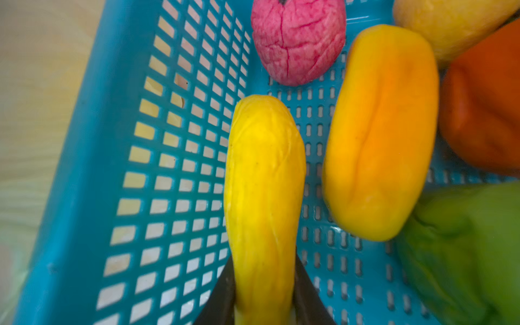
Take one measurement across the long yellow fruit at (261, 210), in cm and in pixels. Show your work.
Real span ≈ 3.2 cm
Endpoints: (223, 207), (300, 214)
Apparent span = √((300 - 223)² + (214 - 207)²) = 77 px
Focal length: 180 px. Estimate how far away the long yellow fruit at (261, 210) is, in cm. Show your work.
Depth = focal length · real span / apparent span = 180 · 3.2 / 77 = 7.5 cm
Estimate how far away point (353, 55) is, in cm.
11.8
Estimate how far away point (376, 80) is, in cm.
10.4
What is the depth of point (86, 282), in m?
0.07
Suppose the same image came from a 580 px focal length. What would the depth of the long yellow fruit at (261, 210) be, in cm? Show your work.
Depth = focal length · real span / apparent span = 580 · 3.2 / 77 = 24.1 cm
